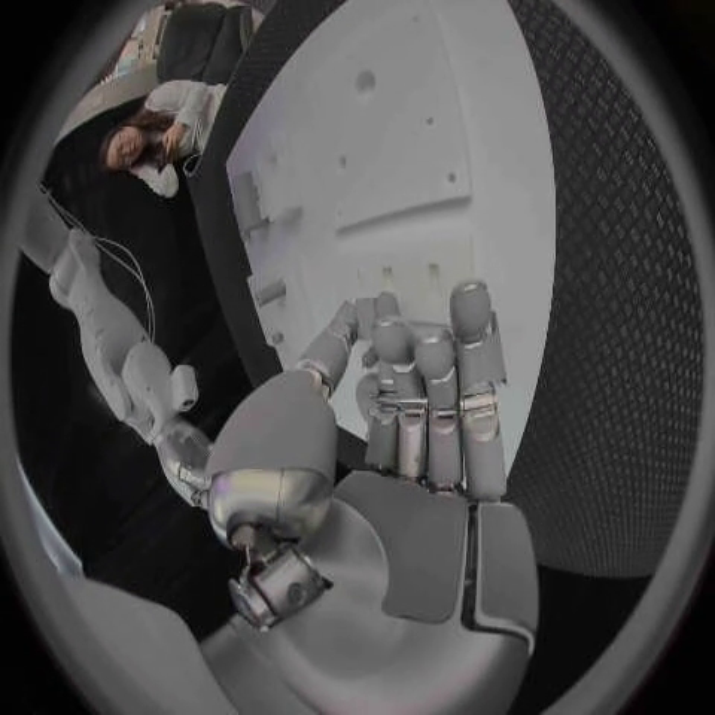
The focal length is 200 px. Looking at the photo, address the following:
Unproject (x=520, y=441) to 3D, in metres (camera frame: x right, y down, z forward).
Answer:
(0.139, 0.059, 0.141)

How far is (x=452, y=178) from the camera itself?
9.3 centimetres

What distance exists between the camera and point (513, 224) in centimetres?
8.8

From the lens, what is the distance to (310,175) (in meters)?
0.156

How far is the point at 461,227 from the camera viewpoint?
4.26 inches

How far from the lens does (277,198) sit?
17.1 cm

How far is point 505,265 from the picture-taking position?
3.96 inches

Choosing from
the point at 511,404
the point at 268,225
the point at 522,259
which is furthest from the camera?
the point at 268,225

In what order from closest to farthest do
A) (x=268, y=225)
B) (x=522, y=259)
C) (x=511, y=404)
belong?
(x=522, y=259)
(x=511, y=404)
(x=268, y=225)

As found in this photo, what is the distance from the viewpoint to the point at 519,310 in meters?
0.105

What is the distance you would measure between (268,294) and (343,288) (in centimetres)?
9.1

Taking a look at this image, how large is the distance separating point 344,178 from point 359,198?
0.066 feet

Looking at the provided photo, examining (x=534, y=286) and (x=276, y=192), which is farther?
(x=276, y=192)

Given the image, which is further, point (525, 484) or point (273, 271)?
point (273, 271)

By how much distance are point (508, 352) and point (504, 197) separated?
80 millimetres

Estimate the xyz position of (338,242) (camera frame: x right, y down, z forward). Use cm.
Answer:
(-2.0, -8.2, 17.1)

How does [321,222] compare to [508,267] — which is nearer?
[508,267]

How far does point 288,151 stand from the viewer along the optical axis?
0.152m

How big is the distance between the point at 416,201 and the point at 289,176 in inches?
5.17

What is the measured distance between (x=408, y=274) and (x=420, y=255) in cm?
1.5

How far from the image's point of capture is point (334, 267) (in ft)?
0.609

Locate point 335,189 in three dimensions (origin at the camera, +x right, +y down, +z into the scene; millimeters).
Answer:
(-20, -108, 143)

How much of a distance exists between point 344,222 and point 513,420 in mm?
186
